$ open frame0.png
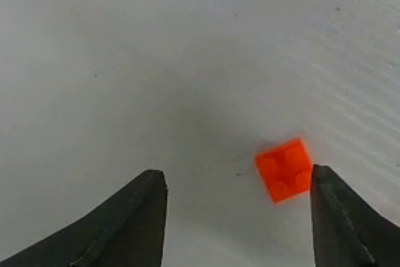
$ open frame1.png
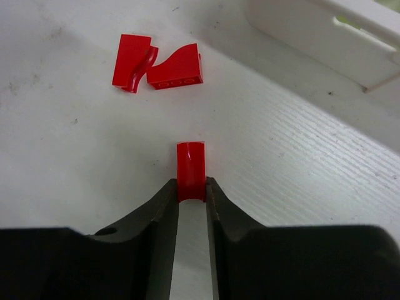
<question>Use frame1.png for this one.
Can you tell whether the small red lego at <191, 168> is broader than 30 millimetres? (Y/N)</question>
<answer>N</answer>
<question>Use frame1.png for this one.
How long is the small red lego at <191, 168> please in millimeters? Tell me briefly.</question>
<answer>33 millimetres.</answer>
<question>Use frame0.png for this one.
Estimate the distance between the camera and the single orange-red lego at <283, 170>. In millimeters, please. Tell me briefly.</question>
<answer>Depth: 177 millimetres.</answer>
